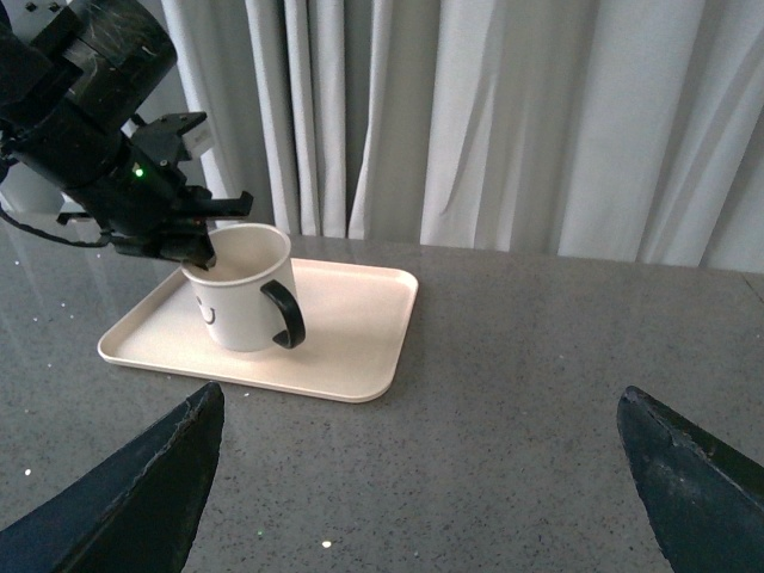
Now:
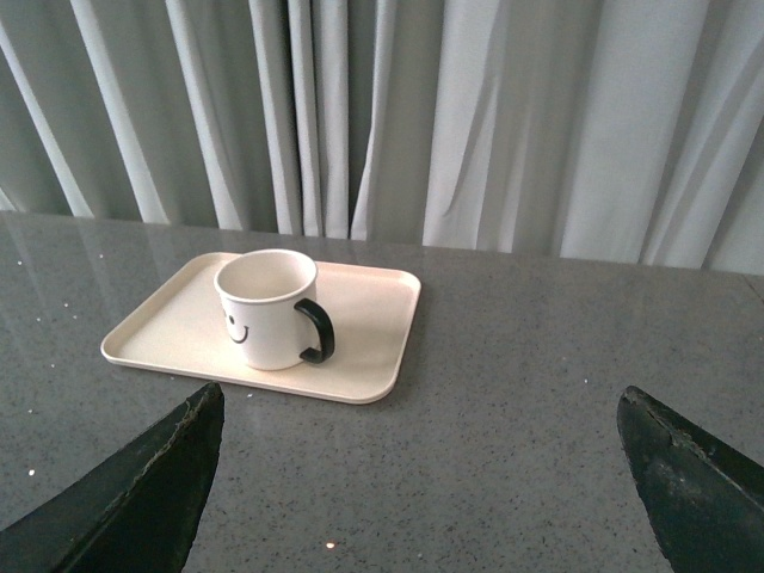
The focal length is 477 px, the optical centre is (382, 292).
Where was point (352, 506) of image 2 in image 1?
[349, 505]
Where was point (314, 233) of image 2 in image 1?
[312, 232]
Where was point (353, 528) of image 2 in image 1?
[350, 527]
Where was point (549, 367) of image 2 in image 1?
[546, 365]
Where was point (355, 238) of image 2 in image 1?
[352, 237]
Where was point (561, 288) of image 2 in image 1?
[559, 286]
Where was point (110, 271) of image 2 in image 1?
[107, 271]
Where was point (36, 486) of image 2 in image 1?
[32, 486]
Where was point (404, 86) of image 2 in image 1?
[400, 85]
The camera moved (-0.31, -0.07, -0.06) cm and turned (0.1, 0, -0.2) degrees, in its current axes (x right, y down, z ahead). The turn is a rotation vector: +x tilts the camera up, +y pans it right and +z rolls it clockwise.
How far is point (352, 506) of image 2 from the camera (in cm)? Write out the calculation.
Same point in image 1: (349, 505)
Lens distortion: small
With the camera's turn undone = (349, 505) rotated by (-0.1, 0, 0.2) degrees = (348, 506)
Shift in x = 348 - 352 = -4 px, too small to triangulate
Depth ≈ 34.0 cm
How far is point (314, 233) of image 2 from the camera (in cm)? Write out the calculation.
Same point in image 1: (312, 232)
Lens distortion: small
With the camera's turn undone = (312, 232) rotated by (-0.1, 0, 0.2) degrees = (312, 233)
Shift in x = 312 - 314 = -2 px, too small to triangulate
Depth ≈ 71.2 cm
